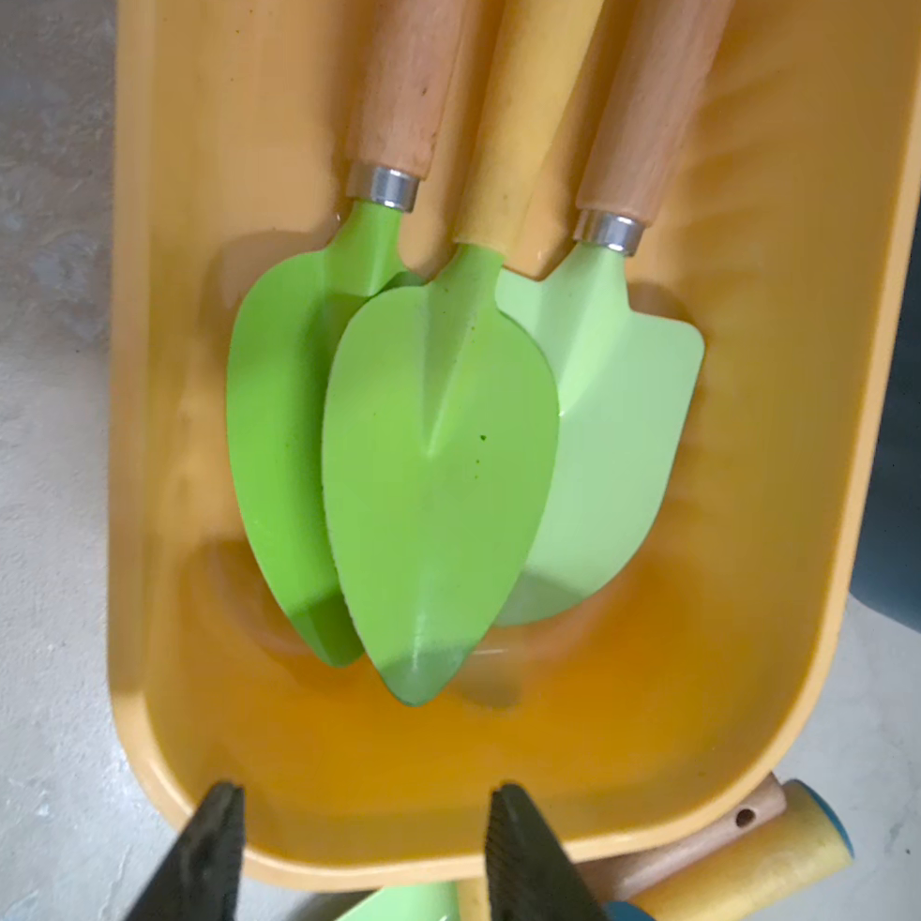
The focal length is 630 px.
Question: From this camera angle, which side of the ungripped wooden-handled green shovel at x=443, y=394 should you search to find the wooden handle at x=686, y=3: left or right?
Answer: right

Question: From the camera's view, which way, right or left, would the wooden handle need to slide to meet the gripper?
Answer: left

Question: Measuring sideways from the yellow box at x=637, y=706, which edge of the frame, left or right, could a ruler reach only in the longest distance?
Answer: left

